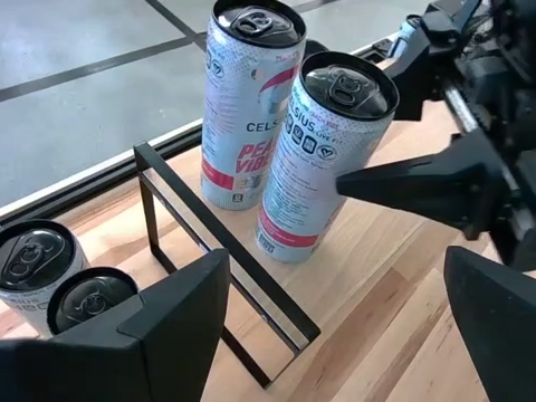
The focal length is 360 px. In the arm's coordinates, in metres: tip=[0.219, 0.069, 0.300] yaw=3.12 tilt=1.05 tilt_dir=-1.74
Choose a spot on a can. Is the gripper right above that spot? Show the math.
Can: pixel (34, 257)
Spot straight below the gripper: below the image
Gap right in the image ≈ -0.155 m
Gap up in the image ≈ 0.068 m
Image right, in the arm's axes = (cos(yaw), sin(yaw)) = (cos(3.12), sin(3.12)) = (-1.000, 0.022)
Image up, in the arm's axes = (-sin(yaw), cos(yaw)) = (-0.022, -1.000)
Move = gap right · image right + gap up · image up = -0.155 · (-1.000, 0.022) + 0.068 · (-0.022, -1.000) = (0.154, -0.071) m
New position = tip + move = (0.219, 0.069) + (0.154, -0.071) = (0.373, -0.002) m
Distance to move = √(0.154² + (-0.071)²) = 0.170 m
Lined up (within 0.02 m)? 0.170 ≥ 0.02, so no
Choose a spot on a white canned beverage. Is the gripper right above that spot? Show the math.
White canned beverage: pixel (343, 95)
Spot straight below the gripper: below the image
Gap right in the image ≈ 0.011 m
Gap up in the image ≈ 0.098 m
Image right, in the arm's axes = (cos(yaw), sin(yaw)) = (cos(3.12), sin(3.12)) = (-1.000, 0.022)
Image up, in the arm's axes = (-sin(yaw), cos(yaw)) = (-0.022, -1.000)
Move = gap right · image right + gap up · image up = 0.011 · (-1.000, 0.022) + 0.098 · (-0.022, -1.000) = (-0.013, -0.098) m
New position = tip + move = (0.219, 0.069) + (-0.013, -0.098) = (0.206, -0.029) m
Distance to move = √((-0.013)² + (-0.098)²) = 0.099 m
Lined up (within 0.02 m)? 0.099 ≥ 0.02, so no
